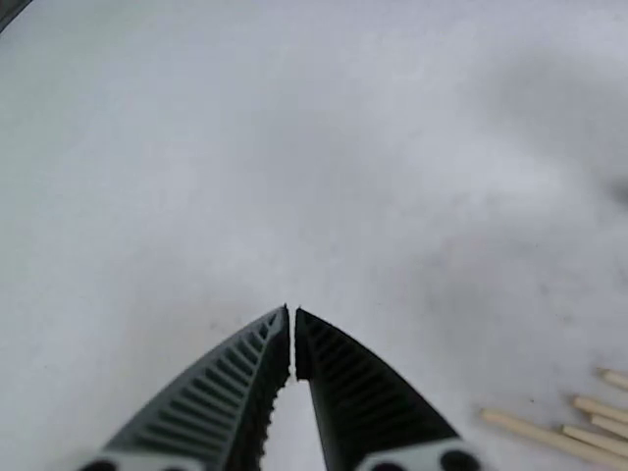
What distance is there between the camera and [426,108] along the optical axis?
0.810 feet

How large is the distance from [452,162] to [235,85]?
0.14m

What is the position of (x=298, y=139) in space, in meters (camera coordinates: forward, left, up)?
(0.247, 0.003, 0.050)

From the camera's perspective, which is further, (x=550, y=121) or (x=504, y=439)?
(x=550, y=121)

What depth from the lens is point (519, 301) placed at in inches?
7.48

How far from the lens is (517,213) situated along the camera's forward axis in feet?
0.69

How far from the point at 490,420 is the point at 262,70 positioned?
0.22 metres

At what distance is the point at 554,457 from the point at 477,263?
0.08 meters

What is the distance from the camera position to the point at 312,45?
283 mm

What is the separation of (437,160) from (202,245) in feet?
0.42

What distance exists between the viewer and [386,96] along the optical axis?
0.835 ft

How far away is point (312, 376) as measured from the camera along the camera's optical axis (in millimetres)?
111

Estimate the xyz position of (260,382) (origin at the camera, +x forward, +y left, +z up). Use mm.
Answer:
(101, 10, -34)

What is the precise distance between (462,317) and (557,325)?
0.04 meters

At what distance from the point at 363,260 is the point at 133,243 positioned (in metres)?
0.12

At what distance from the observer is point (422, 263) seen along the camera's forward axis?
0.668 feet

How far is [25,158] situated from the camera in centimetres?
26.7

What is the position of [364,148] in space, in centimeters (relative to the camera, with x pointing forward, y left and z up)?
(23.9, -3.2, 4.4)

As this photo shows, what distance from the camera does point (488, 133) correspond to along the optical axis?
23.4cm

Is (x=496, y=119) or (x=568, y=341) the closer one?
(x=568, y=341)
